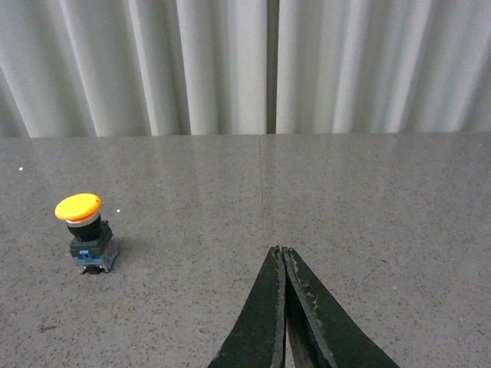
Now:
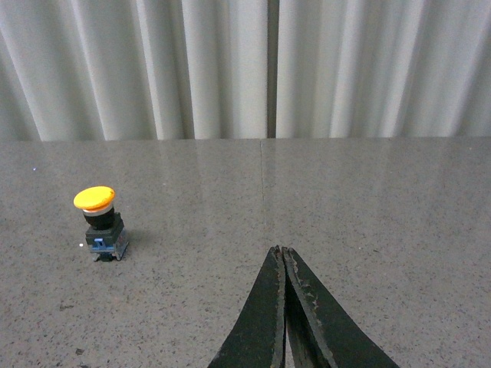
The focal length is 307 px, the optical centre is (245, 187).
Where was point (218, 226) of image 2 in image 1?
[214, 233]
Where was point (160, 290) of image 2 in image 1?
[151, 308]
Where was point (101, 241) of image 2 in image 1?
[87, 253]
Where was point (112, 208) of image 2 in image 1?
[98, 218]
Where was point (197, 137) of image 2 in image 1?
[193, 133]
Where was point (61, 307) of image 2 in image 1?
[42, 328]
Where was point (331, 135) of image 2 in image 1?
[334, 130]
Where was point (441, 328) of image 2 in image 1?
[459, 352]
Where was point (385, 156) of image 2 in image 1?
[391, 154]
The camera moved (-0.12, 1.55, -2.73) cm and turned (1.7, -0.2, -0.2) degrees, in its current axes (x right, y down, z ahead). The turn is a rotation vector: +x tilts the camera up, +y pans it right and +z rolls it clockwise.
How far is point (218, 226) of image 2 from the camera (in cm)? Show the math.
Match in image 1: (214, 233)
Lens distortion: small
Without the rotation = (214, 233) rotated by (-1.7, 0.2, 0.2) degrees = (215, 242)
Parallax in y = 242 − 226 = 16 px
Pixels from centre = 242 − 187 = 55 px
Depth = (focal length × move down − pixels from centre × move ahead) / parallax = (307 × 1.55 − 55 × (-2.73)) / 16 = (475.85 − (-150.15)) / 16 = 626 / 16 = 39.1 cm
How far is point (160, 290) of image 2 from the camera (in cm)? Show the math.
Match in image 1: (151, 308)
Lens distortion: small
Without the rotation = (151, 308) rotated by (-1.7, 0.2, 0.2) degrees = (151, 318)
Parallax in y = 318 − 290 = 28 px
Pixels from centre = 318 − 187 = 131 px
Depth = (focal length × move down − pixels from centre × move ahead) / parallax = (307 × 1.55 − 131 × (-2.73)) / 28 = (475.85 − (-357.63)) / 28 = 833.48 / 28 = 29.8 cm
